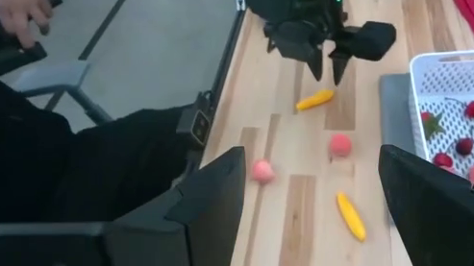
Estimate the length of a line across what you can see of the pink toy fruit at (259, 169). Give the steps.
True size ≈ 3.3 cm
Endpoints: (256, 161), (266, 182)
Size in pixels = √((266 - 256)² + (182 - 161)²) = 23 px
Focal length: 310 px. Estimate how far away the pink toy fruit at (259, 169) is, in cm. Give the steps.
Distance = focal length · true size / size in pixels = 310 · 3.3 / 23 = 44.5 cm
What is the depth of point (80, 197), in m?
0.658
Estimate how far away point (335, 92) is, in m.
0.513
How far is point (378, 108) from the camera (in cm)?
48.2
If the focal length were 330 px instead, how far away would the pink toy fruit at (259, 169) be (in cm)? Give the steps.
Distance = focal length · true size / size in pixels = 330 · 3.3 / 23 = 47.3 cm
